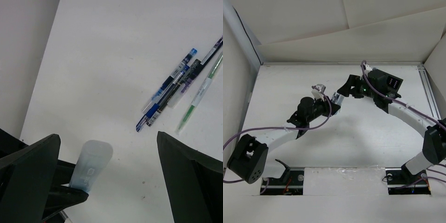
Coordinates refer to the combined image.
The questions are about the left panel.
- left or right of the jaws: the highlighter at (91, 162)
= left
